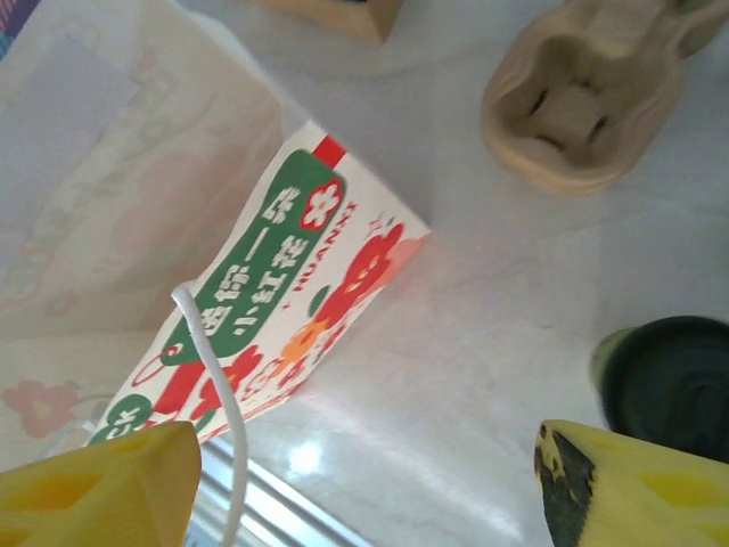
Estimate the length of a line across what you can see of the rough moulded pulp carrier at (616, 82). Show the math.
True size: about 10.7 cm
Edges: (525, 27), (669, 115)
Apparent size = sqrt((669 - 525)^2 + (115 - 27)^2) = 169 px
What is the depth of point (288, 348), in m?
0.267
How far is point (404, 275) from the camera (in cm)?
39.3
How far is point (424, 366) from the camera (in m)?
0.384
